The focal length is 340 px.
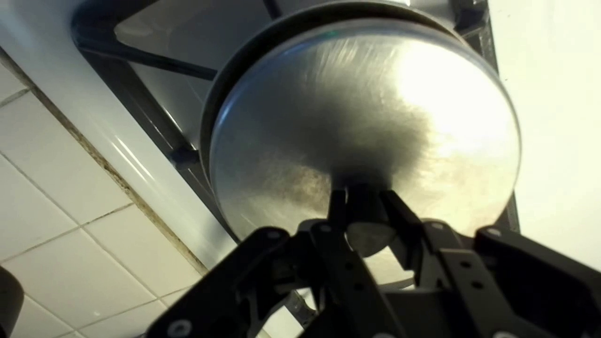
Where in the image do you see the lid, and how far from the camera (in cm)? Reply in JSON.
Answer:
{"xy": [281, 122], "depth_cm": 15.1}

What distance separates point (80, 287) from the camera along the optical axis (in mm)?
349

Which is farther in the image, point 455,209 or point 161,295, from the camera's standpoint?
point 161,295

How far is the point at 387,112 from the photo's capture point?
0.146m

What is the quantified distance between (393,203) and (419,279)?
0.116 feet

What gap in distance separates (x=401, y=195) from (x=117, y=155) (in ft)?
0.745

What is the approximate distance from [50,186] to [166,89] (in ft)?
0.425

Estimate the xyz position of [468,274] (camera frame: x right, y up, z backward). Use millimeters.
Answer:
(45, -28, -93)

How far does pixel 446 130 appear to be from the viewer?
0.150m

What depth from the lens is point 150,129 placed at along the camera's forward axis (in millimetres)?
270

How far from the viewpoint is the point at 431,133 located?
0.151 meters

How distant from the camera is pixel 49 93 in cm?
24.8

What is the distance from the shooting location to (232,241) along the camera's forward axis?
33.9 centimetres

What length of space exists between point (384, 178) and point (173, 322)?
11.1 cm

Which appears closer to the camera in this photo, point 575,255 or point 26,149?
point 26,149

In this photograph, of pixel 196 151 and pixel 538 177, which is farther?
pixel 538 177

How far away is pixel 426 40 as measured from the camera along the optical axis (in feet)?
0.430

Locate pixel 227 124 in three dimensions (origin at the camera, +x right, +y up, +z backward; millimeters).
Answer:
(-34, 21, -155)
